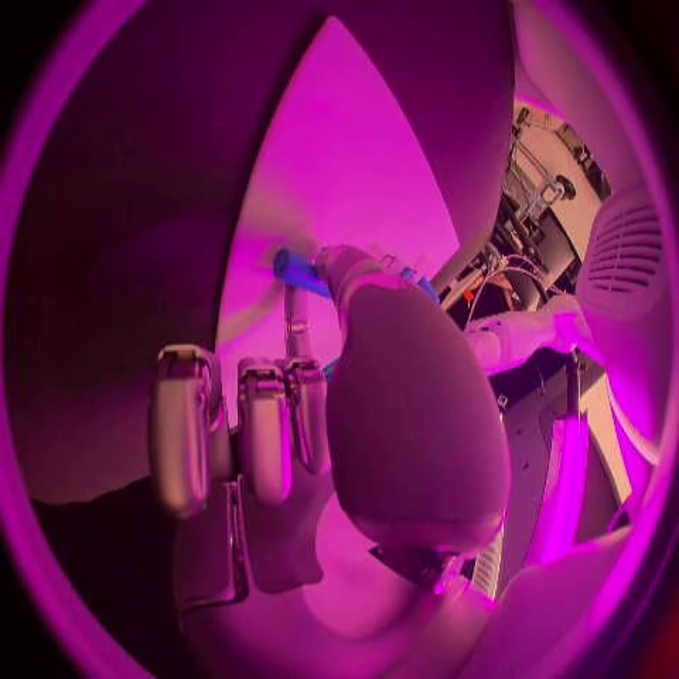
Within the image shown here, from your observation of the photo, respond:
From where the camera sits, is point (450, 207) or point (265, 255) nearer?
point (265, 255)

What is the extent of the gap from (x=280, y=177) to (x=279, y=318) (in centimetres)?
9.4

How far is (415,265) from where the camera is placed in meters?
0.252

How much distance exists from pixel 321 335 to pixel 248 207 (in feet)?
0.548

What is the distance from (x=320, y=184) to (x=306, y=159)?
0.050 ft

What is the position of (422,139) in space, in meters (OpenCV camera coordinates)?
(0.059, -0.109, 0.094)

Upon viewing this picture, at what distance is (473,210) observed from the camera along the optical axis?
233mm

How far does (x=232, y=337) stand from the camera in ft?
0.459

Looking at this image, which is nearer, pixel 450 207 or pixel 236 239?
pixel 236 239

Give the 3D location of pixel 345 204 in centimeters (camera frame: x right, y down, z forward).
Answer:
(0.7, -6.7, 10.7)

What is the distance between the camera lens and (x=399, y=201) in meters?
0.131

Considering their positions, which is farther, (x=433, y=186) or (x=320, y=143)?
(x=433, y=186)

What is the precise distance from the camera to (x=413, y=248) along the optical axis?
207mm

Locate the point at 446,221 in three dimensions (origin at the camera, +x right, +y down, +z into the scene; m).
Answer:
(0.146, -0.123, 0.207)

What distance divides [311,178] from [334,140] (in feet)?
0.064

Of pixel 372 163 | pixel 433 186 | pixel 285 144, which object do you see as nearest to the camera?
pixel 285 144

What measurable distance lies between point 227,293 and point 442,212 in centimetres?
22.8

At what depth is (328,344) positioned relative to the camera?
0.272 m

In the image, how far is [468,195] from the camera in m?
0.189

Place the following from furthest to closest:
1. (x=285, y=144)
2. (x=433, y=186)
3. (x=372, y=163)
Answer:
(x=433, y=186)
(x=372, y=163)
(x=285, y=144)

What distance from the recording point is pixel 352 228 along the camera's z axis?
12.6 cm

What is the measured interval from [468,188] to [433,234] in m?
0.070

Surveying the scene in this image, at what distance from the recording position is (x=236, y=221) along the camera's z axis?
0.083 meters
